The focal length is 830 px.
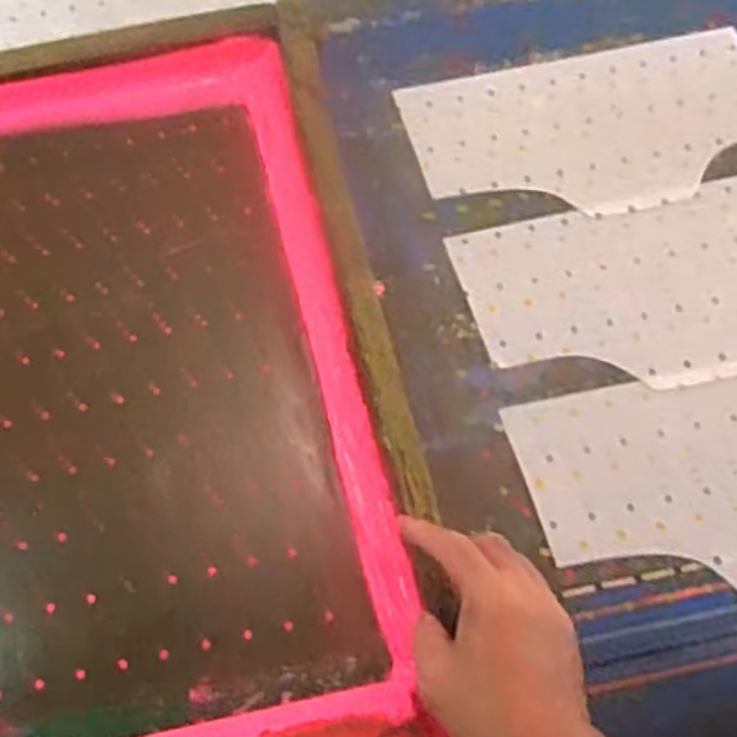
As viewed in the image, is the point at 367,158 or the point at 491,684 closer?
the point at 491,684

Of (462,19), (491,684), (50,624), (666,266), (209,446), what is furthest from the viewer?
(462,19)

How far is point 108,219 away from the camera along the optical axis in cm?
68.0

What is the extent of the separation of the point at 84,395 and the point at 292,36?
36.3 centimetres

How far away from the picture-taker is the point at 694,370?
0.704 m

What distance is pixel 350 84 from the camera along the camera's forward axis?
77.1 cm

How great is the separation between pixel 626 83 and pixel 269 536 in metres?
0.525

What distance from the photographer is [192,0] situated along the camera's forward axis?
31.36 inches

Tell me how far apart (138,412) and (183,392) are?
0.038 m

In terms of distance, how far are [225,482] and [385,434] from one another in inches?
4.91

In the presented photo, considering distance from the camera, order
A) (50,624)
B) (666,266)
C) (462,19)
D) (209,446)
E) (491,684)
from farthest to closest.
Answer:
(462,19), (666,266), (209,446), (50,624), (491,684)

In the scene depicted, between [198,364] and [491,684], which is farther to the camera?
[198,364]

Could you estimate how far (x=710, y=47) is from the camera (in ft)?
2.749

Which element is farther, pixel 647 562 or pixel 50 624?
pixel 647 562

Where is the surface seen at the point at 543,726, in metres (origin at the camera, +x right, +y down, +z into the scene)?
(0.088, 0.189, 0.471)

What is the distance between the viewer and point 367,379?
0.616m

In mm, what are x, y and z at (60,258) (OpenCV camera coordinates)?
(-258, -92, 659)

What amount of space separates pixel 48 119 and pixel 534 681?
59.9 centimetres

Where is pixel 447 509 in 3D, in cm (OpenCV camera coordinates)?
(5.2, 10.2, 62.5)

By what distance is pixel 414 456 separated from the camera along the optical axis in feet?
1.931

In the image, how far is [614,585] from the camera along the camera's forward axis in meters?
0.634

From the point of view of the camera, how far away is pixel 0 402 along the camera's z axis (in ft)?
2.011

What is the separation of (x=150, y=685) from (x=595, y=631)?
0.306 m
